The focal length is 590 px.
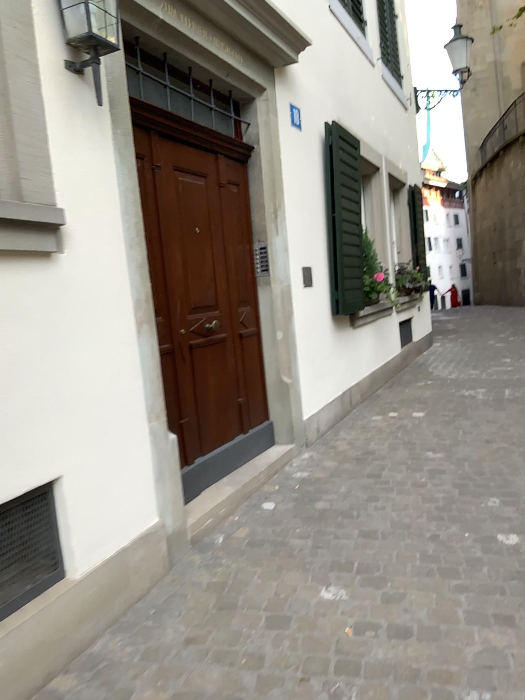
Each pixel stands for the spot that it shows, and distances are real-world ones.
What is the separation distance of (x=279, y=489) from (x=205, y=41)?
96.5 inches

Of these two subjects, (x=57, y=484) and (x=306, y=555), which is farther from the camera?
(x=306, y=555)

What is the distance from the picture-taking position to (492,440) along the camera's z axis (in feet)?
13.1

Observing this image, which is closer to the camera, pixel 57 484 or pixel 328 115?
pixel 57 484

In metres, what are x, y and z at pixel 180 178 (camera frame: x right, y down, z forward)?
(-0.43, -0.88, 3.13)

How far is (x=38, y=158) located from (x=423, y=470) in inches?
104

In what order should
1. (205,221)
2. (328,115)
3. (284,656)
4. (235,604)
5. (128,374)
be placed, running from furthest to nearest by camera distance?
(328,115) > (205,221) > (128,374) > (235,604) > (284,656)

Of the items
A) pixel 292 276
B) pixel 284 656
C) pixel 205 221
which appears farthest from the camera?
pixel 292 276

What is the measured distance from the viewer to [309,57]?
4.39 meters

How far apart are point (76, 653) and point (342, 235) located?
3699mm

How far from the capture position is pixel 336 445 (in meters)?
4.04

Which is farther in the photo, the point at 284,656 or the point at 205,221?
the point at 205,221

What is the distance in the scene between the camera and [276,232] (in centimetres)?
390

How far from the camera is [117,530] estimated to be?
2.27 meters

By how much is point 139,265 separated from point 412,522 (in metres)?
1.73

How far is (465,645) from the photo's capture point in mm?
1886

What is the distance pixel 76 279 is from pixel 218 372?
1.43m

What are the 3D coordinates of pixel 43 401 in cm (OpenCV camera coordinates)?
(-72, 20, 194)

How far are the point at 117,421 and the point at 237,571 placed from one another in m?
0.81

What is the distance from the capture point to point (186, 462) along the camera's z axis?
9.75 feet

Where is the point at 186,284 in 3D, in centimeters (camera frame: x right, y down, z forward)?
(-40, -31, 315)

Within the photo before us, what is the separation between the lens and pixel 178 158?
3.11 metres

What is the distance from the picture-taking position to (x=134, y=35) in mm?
2660
